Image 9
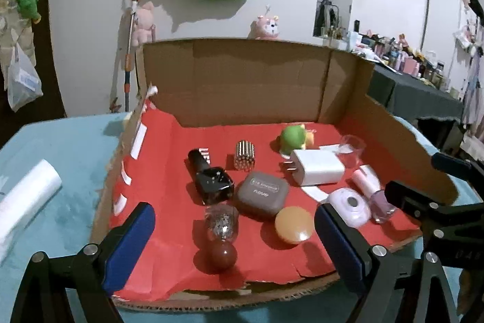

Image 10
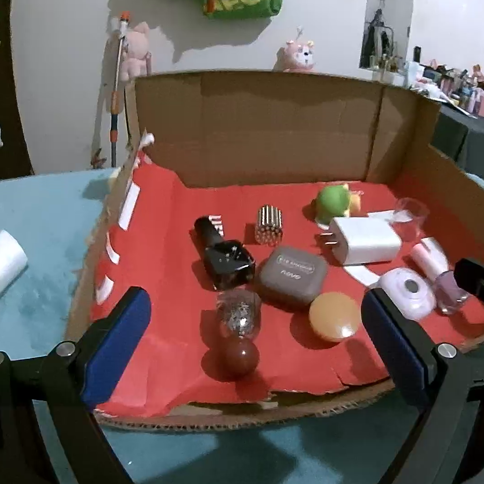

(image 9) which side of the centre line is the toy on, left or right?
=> left
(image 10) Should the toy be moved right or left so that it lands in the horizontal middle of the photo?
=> right
